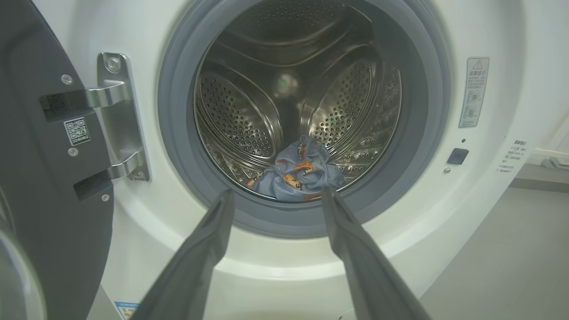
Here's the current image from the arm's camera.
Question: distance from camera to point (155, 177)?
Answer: 10.0 inches

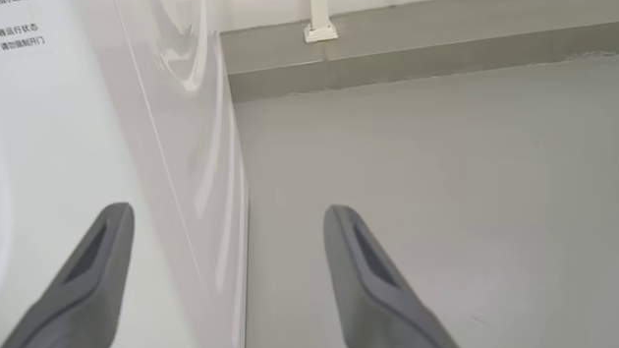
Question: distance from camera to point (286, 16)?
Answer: 40.8 inches

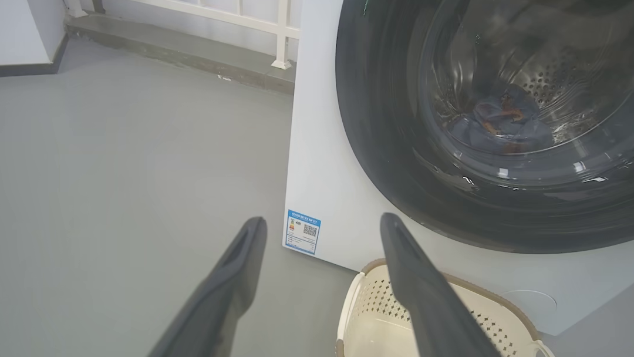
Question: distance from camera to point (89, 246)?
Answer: 22.9 inches

